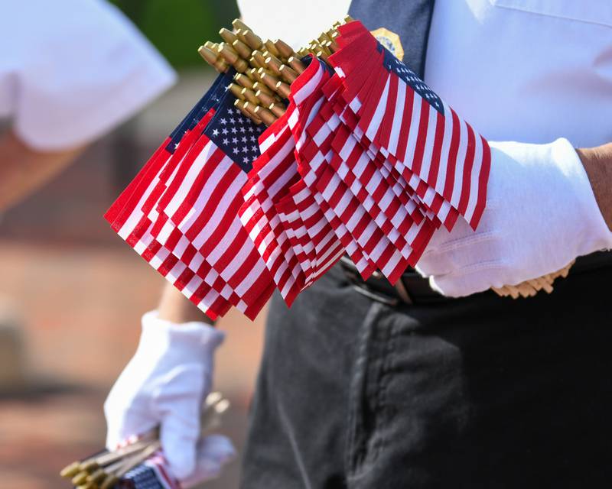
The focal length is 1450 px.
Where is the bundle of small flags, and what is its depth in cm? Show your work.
Location: (301, 172)
Opposite edges: (118, 230), (467, 123)
Span in pixels = √((467 - 118)² + (230 - 123)²) = 365 px
Actual span ≈ 26.8 cm
Depth = focal length × actual span / span in pixels = 1450 × 26.8 / 365 = 106.5 cm
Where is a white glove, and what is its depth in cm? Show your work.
Location: (165, 389)
Opposite edges: (173, 473), (182, 323)
Span in pixels = √((182 - 173)² + (473 - 323)²) = 150 px
Actual span ≈ 14.3 cm
Depth = focal length × actual span / span in pixels = 1450 × 14.3 / 150 = 138.2 cm
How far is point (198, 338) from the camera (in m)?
1.390
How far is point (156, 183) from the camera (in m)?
1.071
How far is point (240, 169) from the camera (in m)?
1.083
